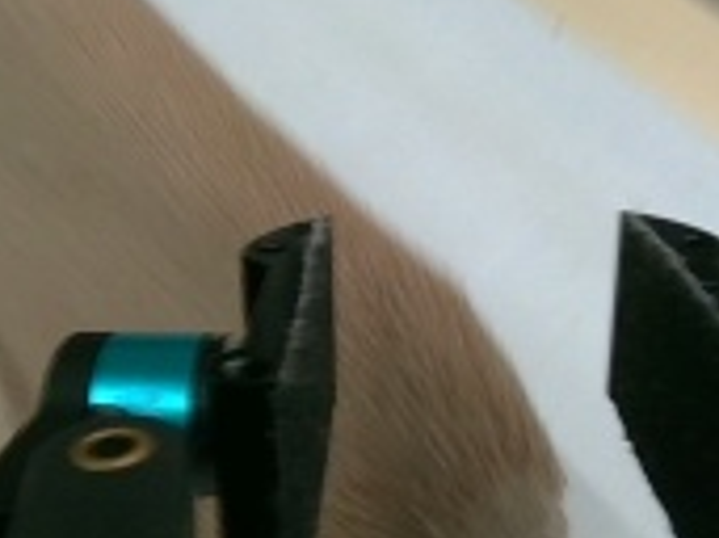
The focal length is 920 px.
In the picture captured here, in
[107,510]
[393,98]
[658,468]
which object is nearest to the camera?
[107,510]

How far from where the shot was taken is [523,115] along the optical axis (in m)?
0.328

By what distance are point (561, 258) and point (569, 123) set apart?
60 mm

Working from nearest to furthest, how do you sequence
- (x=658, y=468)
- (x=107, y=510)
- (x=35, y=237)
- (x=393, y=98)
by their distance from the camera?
(x=107, y=510) < (x=658, y=468) < (x=35, y=237) < (x=393, y=98)

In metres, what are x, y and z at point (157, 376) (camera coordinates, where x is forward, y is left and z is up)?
(0.076, 0.017, -0.009)

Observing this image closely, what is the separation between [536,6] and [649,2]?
0.151 ft

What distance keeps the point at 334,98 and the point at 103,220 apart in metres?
0.122

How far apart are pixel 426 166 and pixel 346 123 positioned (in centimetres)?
3.5

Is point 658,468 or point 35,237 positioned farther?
point 35,237

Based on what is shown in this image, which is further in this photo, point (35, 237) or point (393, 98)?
point (393, 98)

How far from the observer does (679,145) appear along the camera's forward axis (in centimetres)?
31.8

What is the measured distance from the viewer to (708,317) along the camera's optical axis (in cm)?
8.4

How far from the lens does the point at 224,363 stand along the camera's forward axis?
0.077 m

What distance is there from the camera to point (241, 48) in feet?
1.167

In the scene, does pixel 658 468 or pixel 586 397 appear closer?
pixel 658 468

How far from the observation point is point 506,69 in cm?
34.3

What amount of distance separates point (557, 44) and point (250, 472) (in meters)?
0.306

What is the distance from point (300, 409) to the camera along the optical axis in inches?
3.10

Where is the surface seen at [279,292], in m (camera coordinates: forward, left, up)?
(0.086, 0.007, -0.002)

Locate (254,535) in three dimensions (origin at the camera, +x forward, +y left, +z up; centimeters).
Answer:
(7.6, 0.9, -2.2)

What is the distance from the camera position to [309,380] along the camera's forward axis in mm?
82

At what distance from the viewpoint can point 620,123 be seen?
325mm

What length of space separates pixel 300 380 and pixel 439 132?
25.5cm
